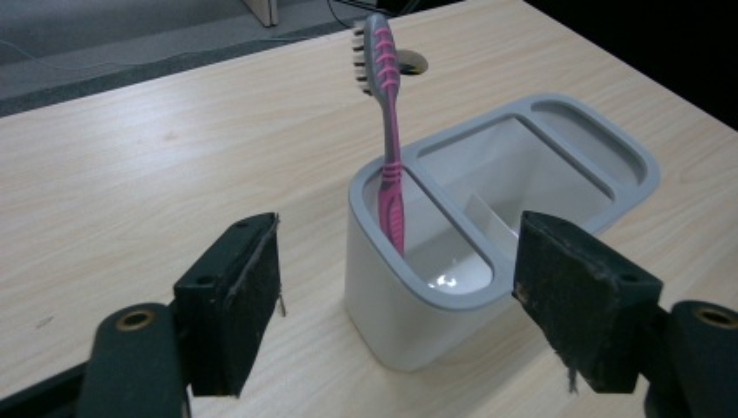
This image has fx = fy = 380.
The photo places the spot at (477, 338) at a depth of 242 mm.
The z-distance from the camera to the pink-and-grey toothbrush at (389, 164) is 165 mm.
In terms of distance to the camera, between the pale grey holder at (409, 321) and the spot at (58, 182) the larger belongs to the spot at (58, 182).
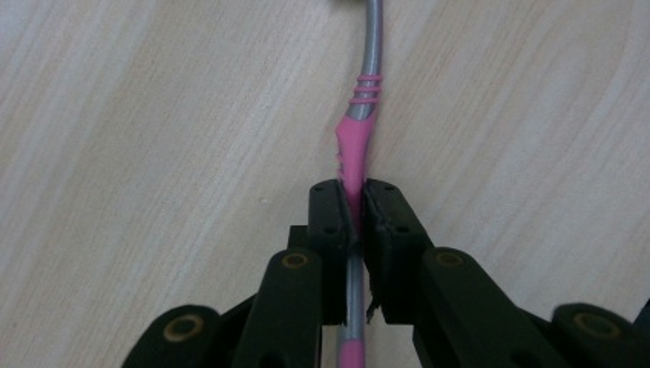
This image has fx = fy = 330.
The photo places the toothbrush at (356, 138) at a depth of 90 mm.
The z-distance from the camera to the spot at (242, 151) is 113 mm.
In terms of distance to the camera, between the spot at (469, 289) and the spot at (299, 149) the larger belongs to the spot at (299, 149).
